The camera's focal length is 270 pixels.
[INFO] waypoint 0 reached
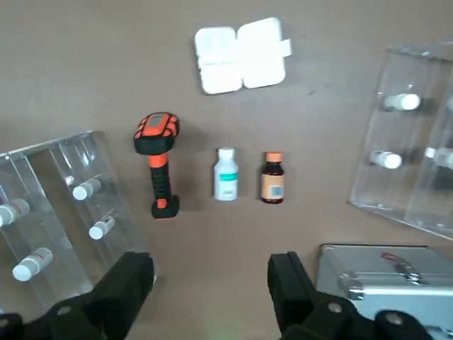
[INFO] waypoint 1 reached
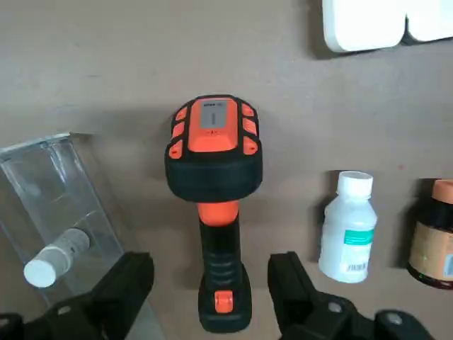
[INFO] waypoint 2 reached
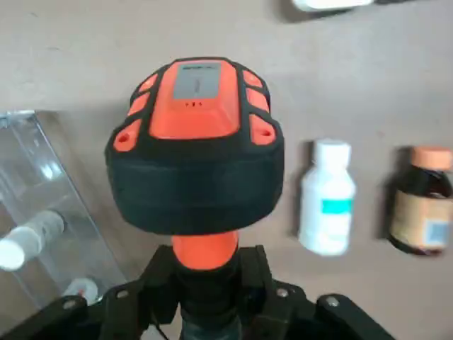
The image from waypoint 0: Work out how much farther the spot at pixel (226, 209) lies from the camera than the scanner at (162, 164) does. 10.2 centimeters.
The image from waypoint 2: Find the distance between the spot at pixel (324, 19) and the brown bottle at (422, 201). 18.1 centimeters.
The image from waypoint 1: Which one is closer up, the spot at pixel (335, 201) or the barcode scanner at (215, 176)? The barcode scanner at (215, 176).
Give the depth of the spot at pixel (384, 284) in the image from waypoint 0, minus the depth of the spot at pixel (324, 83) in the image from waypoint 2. 21.4 centimeters.
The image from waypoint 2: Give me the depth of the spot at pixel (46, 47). 23.2 centimeters.
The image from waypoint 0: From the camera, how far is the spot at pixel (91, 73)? 51.9 centimeters.
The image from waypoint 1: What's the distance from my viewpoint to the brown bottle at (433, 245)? 25.4 centimeters.
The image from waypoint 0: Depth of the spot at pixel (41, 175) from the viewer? 56.7 centimeters.
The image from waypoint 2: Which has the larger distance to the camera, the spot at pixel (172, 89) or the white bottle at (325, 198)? The white bottle at (325, 198).
